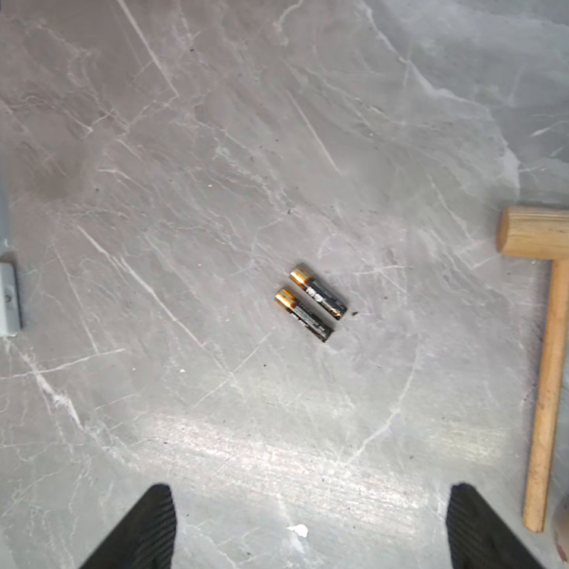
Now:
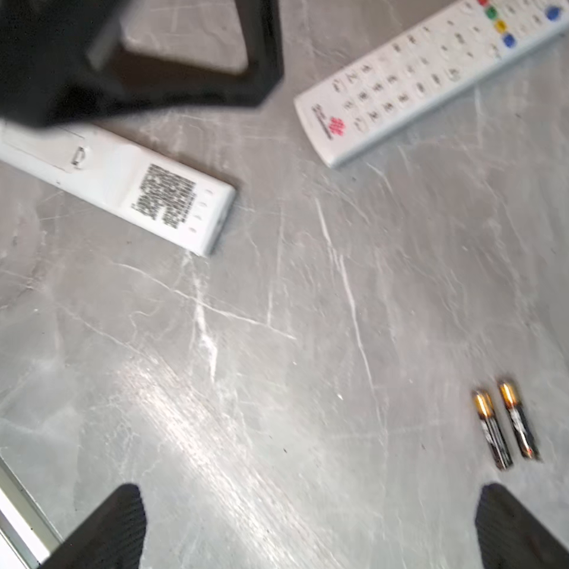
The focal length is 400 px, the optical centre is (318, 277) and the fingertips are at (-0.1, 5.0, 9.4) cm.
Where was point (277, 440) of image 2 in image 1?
[155, 439]
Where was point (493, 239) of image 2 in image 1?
[227, 162]
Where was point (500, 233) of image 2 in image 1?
[230, 154]
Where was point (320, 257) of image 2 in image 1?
[106, 271]
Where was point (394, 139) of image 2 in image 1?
[109, 135]
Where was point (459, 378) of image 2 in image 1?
[261, 291]
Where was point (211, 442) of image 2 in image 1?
[107, 476]
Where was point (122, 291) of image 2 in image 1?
out of view
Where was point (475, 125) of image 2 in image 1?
[164, 80]
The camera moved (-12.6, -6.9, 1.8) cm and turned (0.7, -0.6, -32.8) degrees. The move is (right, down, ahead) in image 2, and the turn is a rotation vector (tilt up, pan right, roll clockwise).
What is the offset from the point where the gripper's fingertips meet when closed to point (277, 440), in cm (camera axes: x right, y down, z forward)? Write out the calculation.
Same point in image 1: (155, 439)
Lens distortion: small
Corrected for the turn = (155, 439) rotated by (-0.7, 0.6, 32.8) degrees = (96, 331)
Disparity in x = 96 - 277 = -181 px
Pixels from centre = 96 - 318 = -222 px
Depth = (focal length · move right - pixels from centre · move ahead) / disparity = (400 · (-12.6) - (-222) · 1.8) / (-181) = (-5040 - (-399.6)) / (-181) = -4640.4 / (-181) = 25.6 cm
Right of the camera ≈ -2.6 cm
Down from the camera ≈ 9.8 cm
From the fingertips = (right, down, depth) - fingertips = (-2.6, 9.8, 25.6) - (-0.1, 5.0, 9.4) = (-2.5, 4.8, 16.2) cm
Between the fingers? no
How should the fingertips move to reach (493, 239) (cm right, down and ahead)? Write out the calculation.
Same point in image 1: (227, 162)
Lens distortion: small
Corrected for the turn = (227, 162) rotated by (-0.7, 0.6, 32.8) degrees = (306, 138)
Disparity in x = 306 - 493 = -187 px
Pixels from centre = 306 - 318 = -12 px
Depth = (focal length · move right - pixels from centre · move ahead) / disparity = (400 · (-12.6) - (-12) · 1.8) / (-187) = (-5040 - (-21.6)) / (-187) = -5018.4 / (-187) = 26.8 cm
Right of the camera ≈ 11.8 cm
Down from the camera ≈ -2.4 cm
From the fingertips = (right, down, depth) - fingertips = (11.8, -2.4, 26.8) - (-0.1, 5.0, 9.4) = (11.9, -7.4, 17.4) cm
Between the fingers? no
